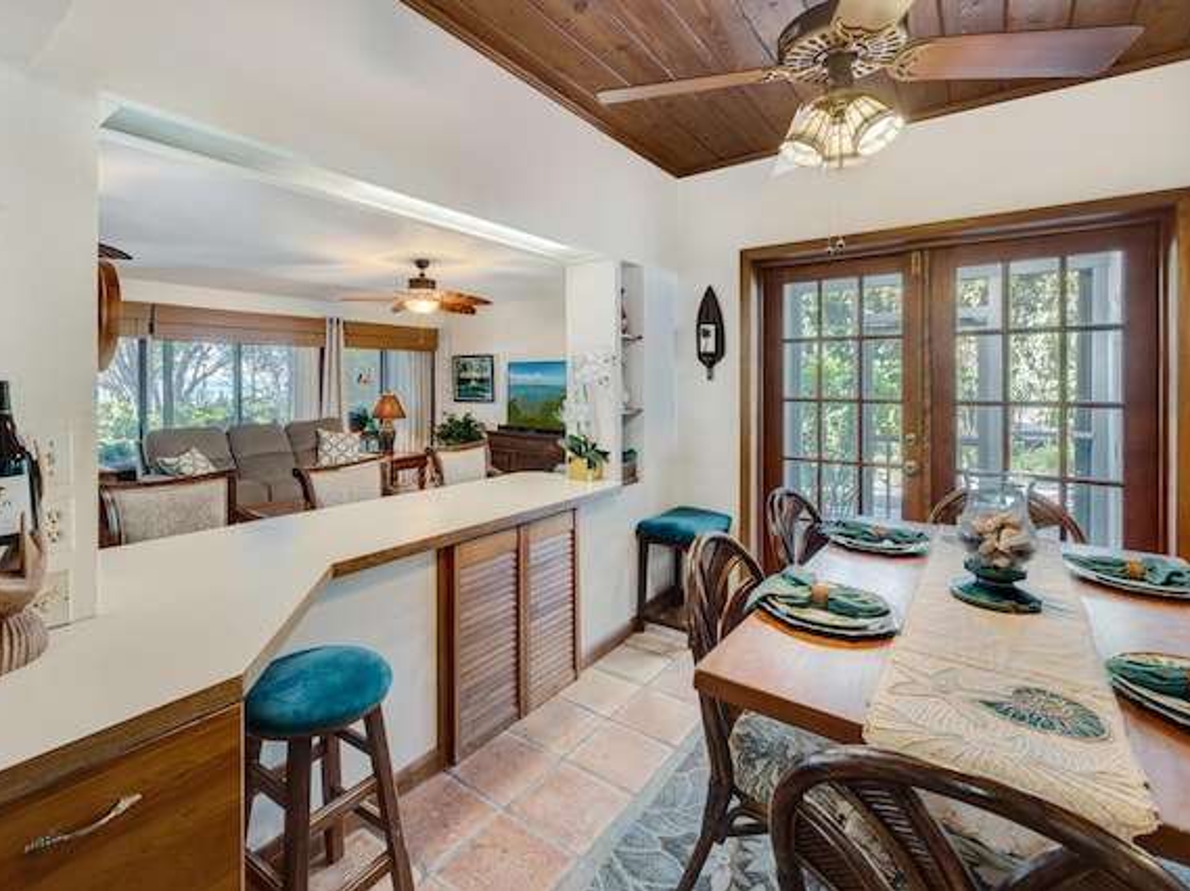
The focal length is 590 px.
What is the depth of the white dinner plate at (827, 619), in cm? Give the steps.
Opposite edges: (757, 608), (898, 624)
Physical size: about 34.6 cm
Size in pixels = sqrt((898 - 757)^2 + (624 - 608)^2) = 142 px
Depth = focal length * physical size / size in pixels = 590 * 34.6 / 142 = 143.8 cm
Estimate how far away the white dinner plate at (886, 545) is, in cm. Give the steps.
Opposite edges: (830, 543), (928, 547)
Physical size: about 34.9 cm
Size in pixels = sqrt((928 - 830)^2 + (547 - 543)^2) = 98 px
Depth = focal length * physical size / size in pixels = 590 * 34.9 / 98 = 210.1 cm
